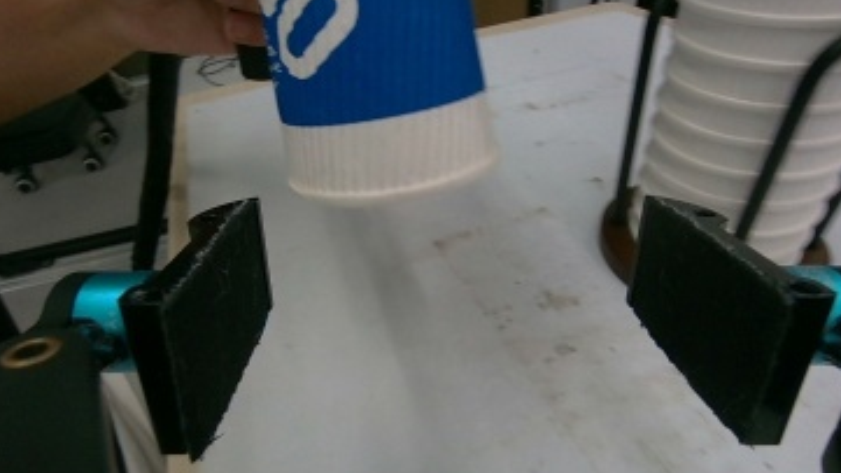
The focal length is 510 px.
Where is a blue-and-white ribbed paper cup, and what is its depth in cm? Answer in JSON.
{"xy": [371, 36], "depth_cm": 12.7}
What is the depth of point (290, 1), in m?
0.130
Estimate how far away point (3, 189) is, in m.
1.695
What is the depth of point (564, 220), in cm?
30.0
